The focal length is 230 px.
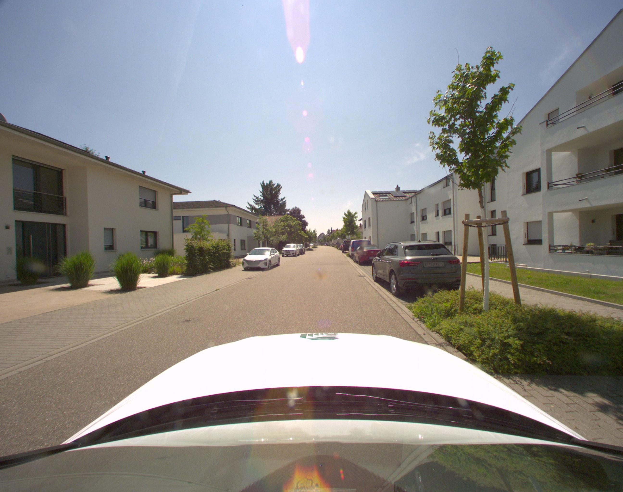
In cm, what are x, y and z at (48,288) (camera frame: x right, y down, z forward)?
(-999, 160, 871)

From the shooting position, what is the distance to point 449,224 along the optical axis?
21.7 m

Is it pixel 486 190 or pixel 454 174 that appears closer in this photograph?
pixel 454 174

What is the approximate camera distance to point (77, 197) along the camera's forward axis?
1176 cm

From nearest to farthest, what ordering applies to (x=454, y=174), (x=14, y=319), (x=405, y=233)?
(x=454, y=174) < (x=14, y=319) < (x=405, y=233)

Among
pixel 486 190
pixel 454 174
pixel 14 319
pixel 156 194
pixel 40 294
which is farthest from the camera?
pixel 486 190

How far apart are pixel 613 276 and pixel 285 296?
11.0m

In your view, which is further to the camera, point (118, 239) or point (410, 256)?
point (118, 239)

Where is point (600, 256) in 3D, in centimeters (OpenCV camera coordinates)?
(1091, 44, 893)

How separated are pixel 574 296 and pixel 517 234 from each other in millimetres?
10501

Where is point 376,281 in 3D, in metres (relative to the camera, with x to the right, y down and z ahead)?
(2.48, 1.47, 9.52)

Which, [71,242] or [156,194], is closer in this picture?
[71,242]

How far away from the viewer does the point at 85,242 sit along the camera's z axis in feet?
38.6

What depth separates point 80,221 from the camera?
38.7 ft

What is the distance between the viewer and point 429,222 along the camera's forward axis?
26056 millimetres

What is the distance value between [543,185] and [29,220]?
2334cm

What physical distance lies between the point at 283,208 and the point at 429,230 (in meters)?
51.6

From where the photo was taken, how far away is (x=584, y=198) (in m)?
9.37

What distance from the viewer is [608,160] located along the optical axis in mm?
10536

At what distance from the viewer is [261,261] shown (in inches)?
595

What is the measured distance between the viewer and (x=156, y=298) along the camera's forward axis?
7561mm

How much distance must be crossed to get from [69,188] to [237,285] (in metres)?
10.4

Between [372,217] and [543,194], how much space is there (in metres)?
22.3
